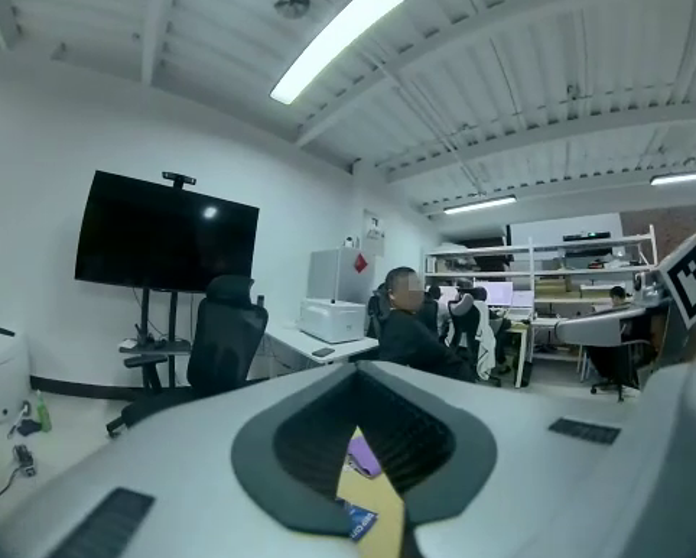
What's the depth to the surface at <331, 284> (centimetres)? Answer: ~255.3cm
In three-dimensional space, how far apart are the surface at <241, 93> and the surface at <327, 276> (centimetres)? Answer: ~257.8cm
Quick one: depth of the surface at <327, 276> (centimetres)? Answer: ~263.5cm
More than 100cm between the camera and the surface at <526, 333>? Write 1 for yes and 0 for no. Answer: 1
